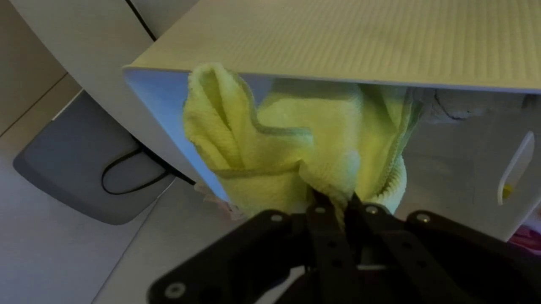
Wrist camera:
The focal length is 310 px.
Along the camera's viewing axis, the spot at pixel (78, 126) is 94.2 centimetres out.
From where the picture was taken, the spot at pixel (459, 117) is about 32.5 centimetres away.
Going straight from the spot at pixel (333, 84) to the spot at pixel (78, 126) covers 95.4 centimetres.
The image puts the spot at pixel (352, 68) at a depth of 22.0 centimetres.
A string stretched from the spot at pixel (459, 117) to the spot at pixel (367, 207) would measure 25.7 centimetres.
Going straight from the spot at pixel (172, 161) to the spot at pixel (352, 68) covers 84.5 centimetres.
